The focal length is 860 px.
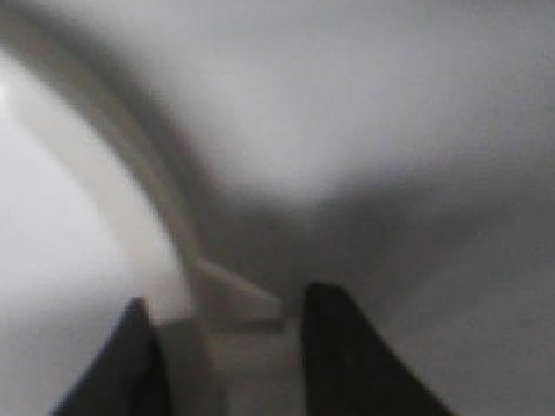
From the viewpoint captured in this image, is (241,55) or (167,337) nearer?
(167,337)

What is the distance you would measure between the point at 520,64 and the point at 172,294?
0.06 metres

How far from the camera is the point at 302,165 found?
13.1 cm

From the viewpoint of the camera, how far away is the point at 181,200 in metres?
0.13

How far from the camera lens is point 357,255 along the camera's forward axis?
13.5 cm

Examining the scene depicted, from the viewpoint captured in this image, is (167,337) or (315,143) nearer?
(167,337)

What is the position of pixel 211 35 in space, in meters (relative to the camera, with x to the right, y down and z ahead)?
(-0.010, -0.025, 0.125)

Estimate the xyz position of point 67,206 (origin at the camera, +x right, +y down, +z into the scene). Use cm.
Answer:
(-3.2, 0.0, 13.0)

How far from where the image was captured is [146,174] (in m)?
0.12

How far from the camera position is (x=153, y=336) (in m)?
0.10

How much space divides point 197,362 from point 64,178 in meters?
0.04

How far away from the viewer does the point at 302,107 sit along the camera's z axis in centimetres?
12.8

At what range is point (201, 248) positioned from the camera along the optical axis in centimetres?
13.3

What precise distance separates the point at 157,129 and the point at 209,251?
2.1 centimetres

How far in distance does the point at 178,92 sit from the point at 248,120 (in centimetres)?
1.1

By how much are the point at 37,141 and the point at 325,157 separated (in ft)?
0.14

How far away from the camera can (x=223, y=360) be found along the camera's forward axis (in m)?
0.13

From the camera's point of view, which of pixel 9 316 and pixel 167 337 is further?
pixel 9 316

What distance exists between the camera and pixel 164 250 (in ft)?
0.40

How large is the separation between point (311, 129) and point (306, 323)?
0.116 ft

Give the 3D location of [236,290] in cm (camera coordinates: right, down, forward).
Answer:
(-0.6, 1.2, 13.0)
